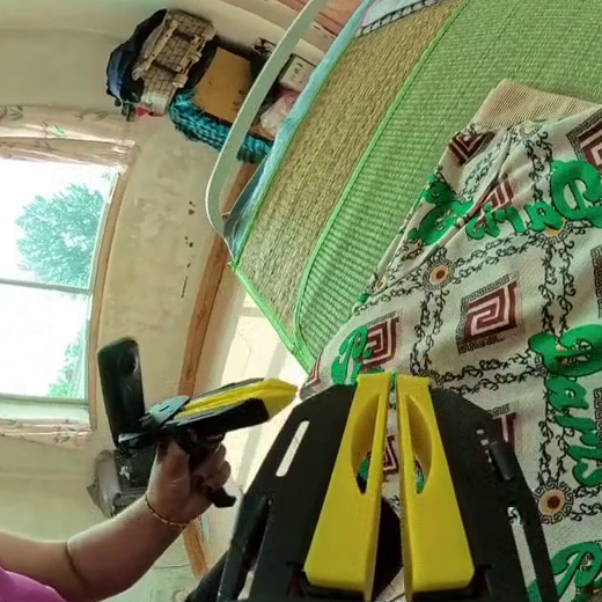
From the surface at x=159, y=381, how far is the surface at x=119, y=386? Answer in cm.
357.5
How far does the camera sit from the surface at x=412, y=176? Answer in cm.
33.4
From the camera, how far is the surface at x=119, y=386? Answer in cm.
28.3
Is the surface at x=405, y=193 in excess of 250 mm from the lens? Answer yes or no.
Yes.
